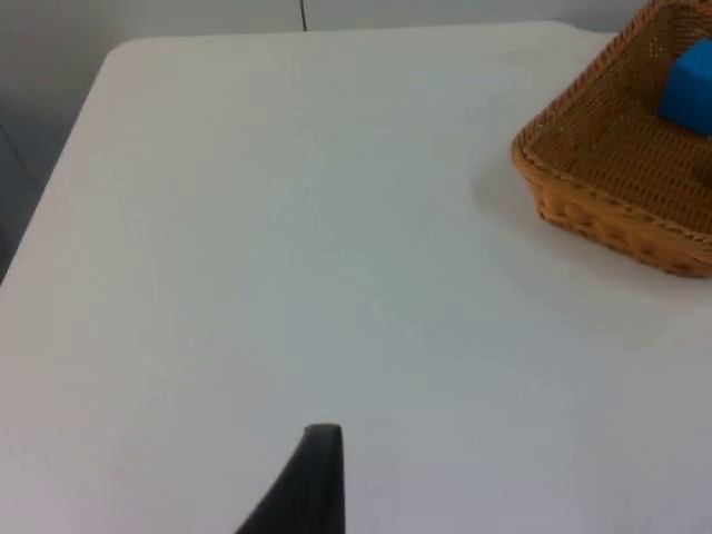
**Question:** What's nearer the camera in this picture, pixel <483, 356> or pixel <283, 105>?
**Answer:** Pixel <483, 356>.

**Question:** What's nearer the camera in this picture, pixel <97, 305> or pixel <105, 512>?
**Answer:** Pixel <105, 512>.

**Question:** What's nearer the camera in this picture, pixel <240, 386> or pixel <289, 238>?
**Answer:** Pixel <240, 386>.

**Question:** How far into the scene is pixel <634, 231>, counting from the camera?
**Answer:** 48.0 centimetres.

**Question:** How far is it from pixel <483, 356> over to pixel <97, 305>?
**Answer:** 28.8 centimetres.

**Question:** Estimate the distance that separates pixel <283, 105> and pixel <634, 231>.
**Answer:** 35.9 centimetres.

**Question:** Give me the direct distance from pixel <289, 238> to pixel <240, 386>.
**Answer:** 14.2 centimetres.

